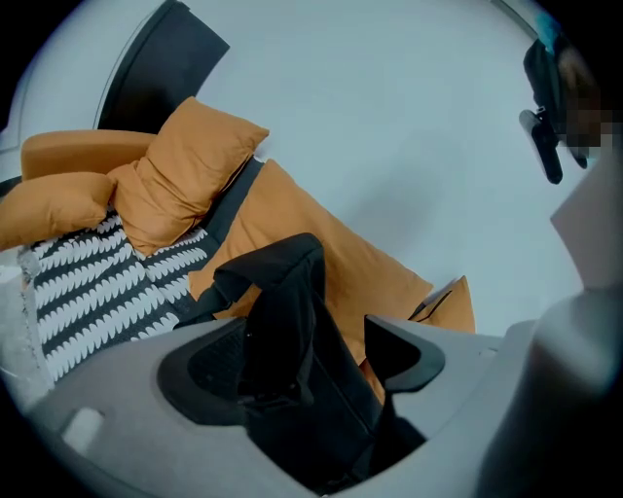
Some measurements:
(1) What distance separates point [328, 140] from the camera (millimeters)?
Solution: About 383 millimeters.
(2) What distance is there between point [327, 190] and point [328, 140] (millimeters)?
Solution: approx 154 millimeters
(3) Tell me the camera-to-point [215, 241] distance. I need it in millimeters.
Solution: Roughly 434 millimeters.
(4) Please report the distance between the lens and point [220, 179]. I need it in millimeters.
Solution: Its depth is about 341 millimeters.
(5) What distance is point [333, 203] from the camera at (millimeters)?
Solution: Point [333, 203] sits about 440 millimeters away.
